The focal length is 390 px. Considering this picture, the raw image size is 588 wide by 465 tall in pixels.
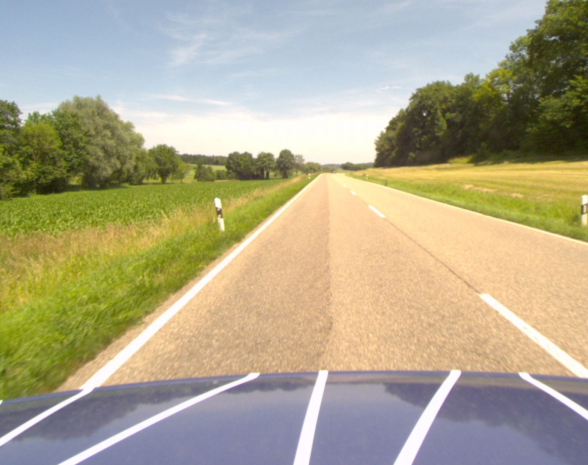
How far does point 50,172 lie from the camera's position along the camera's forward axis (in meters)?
76.6

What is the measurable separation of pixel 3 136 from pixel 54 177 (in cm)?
1651

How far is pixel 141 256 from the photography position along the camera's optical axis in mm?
9900

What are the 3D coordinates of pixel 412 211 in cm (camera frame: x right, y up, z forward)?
(480, 83, 1493)

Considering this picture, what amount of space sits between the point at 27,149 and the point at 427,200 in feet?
230

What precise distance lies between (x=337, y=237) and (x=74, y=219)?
71.2 ft

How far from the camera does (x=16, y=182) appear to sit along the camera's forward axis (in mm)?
66893

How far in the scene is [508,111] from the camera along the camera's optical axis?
61.7 metres

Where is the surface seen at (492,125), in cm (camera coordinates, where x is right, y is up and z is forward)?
(3848, 2009, 6911)

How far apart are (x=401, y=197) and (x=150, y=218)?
48.0ft

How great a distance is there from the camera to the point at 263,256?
315 inches

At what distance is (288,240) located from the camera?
31.4 feet

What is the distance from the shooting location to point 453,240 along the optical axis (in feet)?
29.2

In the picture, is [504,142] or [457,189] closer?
[457,189]

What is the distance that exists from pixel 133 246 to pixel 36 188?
76.5 meters

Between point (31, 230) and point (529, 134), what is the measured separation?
6413 centimetres

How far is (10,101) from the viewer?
64.9m

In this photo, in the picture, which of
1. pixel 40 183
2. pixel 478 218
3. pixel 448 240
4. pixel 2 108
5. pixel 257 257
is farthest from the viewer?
pixel 40 183

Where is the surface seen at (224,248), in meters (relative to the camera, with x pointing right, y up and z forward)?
(-1.34, -0.30, 8.48)

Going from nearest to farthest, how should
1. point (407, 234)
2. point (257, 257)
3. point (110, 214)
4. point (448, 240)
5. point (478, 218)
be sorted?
point (257, 257), point (448, 240), point (407, 234), point (478, 218), point (110, 214)

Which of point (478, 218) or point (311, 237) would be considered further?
point (478, 218)

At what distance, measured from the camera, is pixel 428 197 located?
2114cm

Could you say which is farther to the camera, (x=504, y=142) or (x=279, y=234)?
(x=504, y=142)
